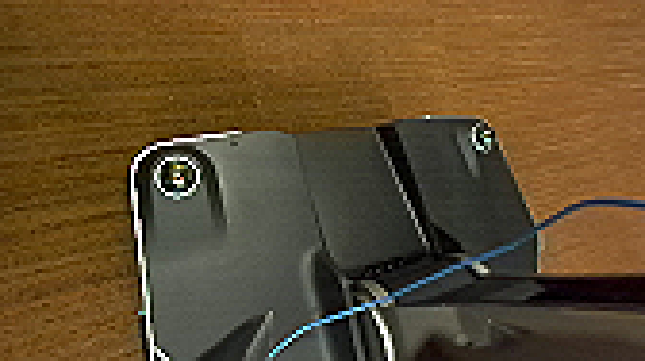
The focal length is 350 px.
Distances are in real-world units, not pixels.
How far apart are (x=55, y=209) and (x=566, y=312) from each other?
29.04 inches

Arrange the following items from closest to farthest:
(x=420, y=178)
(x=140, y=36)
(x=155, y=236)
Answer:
1. (x=155, y=236)
2. (x=420, y=178)
3. (x=140, y=36)

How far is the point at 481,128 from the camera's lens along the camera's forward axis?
660 millimetres

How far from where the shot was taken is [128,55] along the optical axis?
0.767 meters

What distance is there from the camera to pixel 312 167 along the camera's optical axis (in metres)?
0.571

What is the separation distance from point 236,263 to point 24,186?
1.575ft

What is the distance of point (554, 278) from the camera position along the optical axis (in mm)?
317

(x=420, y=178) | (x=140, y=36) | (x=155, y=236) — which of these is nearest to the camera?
(x=155, y=236)

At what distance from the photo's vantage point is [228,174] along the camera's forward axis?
0.475 meters

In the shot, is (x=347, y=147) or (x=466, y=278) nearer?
(x=466, y=278)

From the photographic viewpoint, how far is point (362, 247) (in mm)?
531

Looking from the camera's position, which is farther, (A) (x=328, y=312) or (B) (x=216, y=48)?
(B) (x=216, y=48)

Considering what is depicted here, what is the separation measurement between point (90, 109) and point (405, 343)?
2.429 ft

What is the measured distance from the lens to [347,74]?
81.5 centimetres

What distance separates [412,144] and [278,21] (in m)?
0.512

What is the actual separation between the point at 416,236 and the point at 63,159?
0.676 m

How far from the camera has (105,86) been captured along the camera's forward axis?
2.427 ft

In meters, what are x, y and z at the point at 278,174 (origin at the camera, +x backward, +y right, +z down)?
(-0.499, -0.063, -0.009)

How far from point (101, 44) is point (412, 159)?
71.3 cm

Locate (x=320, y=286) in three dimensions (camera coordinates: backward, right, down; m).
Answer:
(-0.451, -0.002, 0.136)

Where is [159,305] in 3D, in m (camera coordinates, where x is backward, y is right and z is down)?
(-0.403, -0.188, 0.144)

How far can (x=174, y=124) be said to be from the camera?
659mm
